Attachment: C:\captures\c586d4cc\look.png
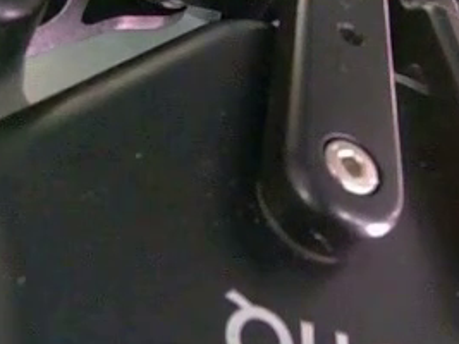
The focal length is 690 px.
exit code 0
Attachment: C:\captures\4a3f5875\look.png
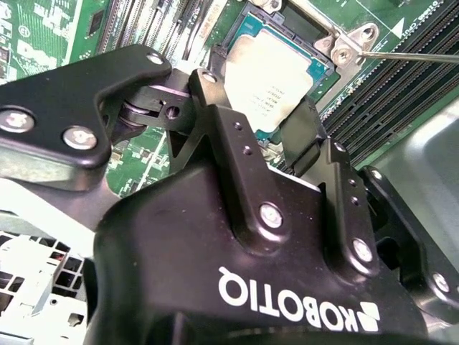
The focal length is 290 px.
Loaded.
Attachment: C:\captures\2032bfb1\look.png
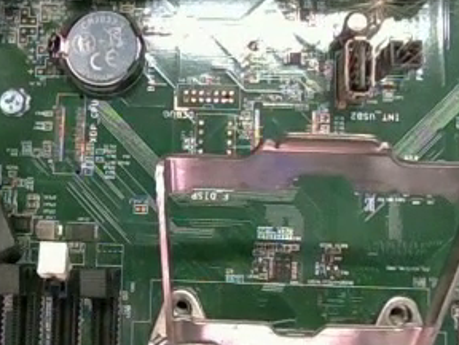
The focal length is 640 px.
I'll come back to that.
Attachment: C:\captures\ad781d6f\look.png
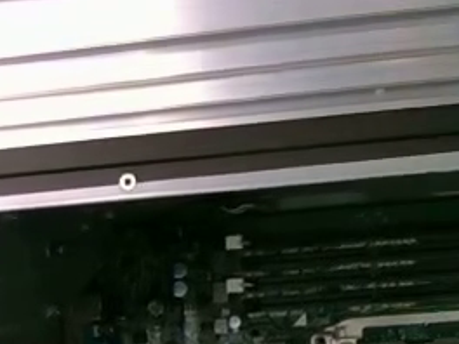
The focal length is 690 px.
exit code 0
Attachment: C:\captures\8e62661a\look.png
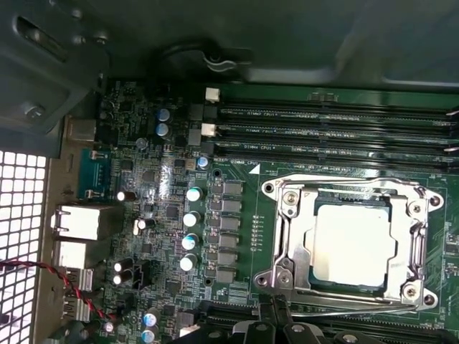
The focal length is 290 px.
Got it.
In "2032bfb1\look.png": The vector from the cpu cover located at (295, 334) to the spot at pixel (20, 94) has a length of 3.7 inches.
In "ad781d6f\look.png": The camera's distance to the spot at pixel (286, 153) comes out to 7.6 inches.
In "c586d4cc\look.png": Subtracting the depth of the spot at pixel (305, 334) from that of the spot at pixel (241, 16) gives 2.0 inches.
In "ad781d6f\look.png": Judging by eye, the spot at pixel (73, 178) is 8.2 inches from the camera.
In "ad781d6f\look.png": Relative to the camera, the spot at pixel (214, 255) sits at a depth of 13.6 inches.
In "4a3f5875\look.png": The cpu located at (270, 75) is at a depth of 5.3 inches.
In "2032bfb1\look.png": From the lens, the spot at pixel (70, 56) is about 6.4 inches away.
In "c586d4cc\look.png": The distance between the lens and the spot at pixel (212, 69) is 3.0 inches.
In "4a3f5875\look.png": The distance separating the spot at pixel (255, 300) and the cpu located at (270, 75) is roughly 4.3 inches.
